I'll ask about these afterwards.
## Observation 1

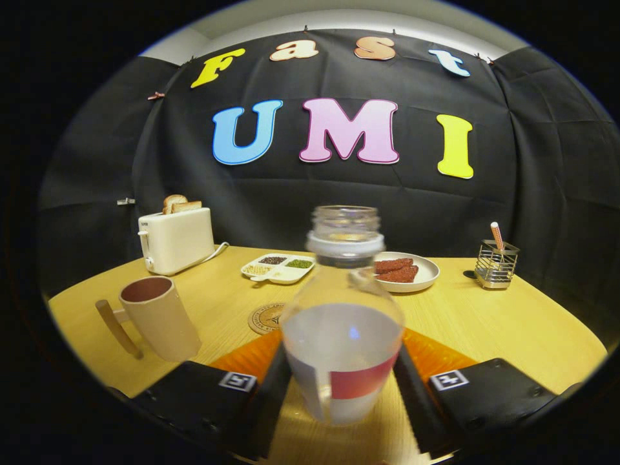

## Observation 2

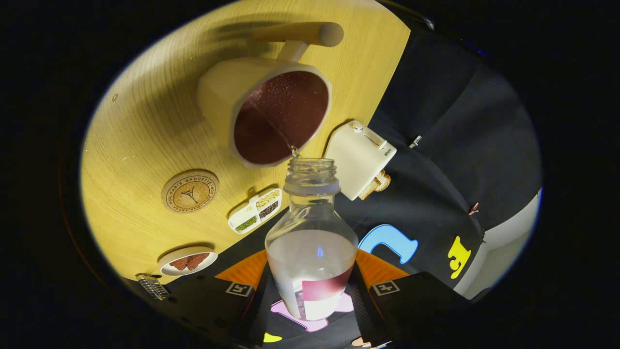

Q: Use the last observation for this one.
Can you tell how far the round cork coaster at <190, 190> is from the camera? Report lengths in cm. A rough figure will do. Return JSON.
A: {"answer_cm": 16}
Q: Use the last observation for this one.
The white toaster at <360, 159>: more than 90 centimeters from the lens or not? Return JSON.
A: {"answer": false}
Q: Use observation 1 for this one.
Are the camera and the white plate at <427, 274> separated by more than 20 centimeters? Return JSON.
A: {"answer": true}
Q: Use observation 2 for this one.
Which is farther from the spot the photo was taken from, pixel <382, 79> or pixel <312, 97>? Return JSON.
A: {"answer": "pixel <382, 79>"}
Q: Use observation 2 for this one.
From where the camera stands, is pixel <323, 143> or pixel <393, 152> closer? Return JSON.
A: {"answer": "pixel <393, 152>"}
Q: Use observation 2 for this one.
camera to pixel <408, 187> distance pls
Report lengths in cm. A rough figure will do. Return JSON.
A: {"answer_cm": 78}
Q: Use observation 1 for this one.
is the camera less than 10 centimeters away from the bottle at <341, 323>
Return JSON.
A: {"answer": true}
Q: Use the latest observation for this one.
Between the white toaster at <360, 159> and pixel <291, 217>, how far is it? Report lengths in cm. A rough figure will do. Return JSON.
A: {"answer_cm": 32}
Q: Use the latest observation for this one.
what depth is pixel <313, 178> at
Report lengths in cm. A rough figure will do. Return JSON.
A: {"answer_cm": 9}
